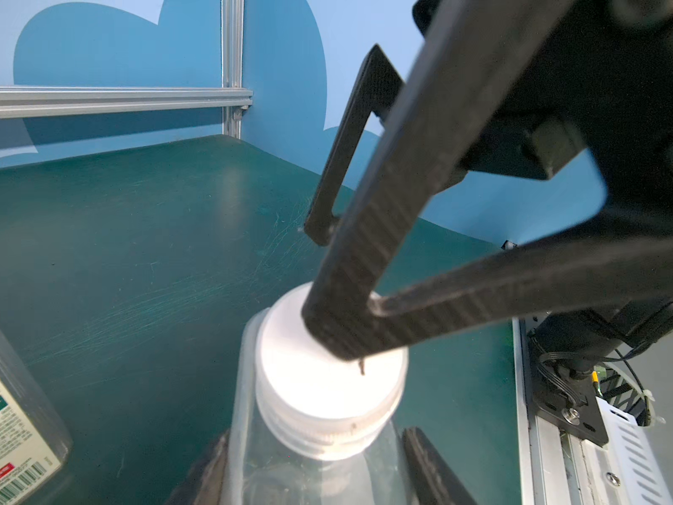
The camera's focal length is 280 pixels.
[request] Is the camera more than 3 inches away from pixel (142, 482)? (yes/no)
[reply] Yes.
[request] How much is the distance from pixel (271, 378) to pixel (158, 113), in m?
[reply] 0.649 metres.
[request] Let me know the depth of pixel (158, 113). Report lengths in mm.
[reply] 552 millimetres.
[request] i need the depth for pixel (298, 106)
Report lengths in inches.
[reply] 25.0 inches.
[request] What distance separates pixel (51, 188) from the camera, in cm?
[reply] 36.0 centimetres.
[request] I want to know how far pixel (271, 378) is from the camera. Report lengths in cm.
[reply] 6.6 centimetres.
